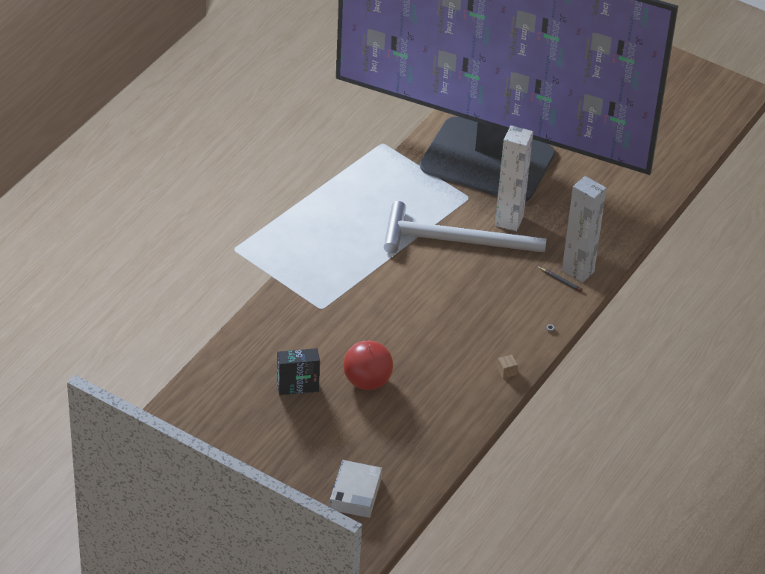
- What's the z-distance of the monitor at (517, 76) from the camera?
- 433 cm
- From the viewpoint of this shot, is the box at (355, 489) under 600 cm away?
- yes
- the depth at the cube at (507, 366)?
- 409 cm
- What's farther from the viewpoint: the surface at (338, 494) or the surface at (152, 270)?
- the surface at (152, 270)
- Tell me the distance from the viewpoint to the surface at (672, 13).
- 410 cm
